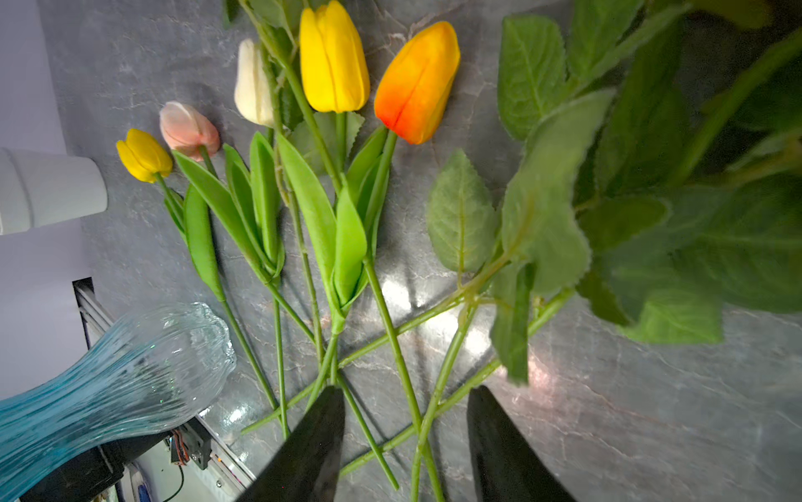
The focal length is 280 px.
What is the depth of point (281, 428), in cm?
28.8
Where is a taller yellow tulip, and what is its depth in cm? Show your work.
Position in the image: (335, 79)
Edges: (301, 63), (363, 51)
Size in the image = √((363 − 301)² + (63 − 51)²) = 63 px
True size ≈ 3.0 cm
Depth = focal length × true size / size in the image = 280 × 3.0 / 63 = 13.3 cm
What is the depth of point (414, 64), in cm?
11.8
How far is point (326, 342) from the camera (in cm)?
22.4
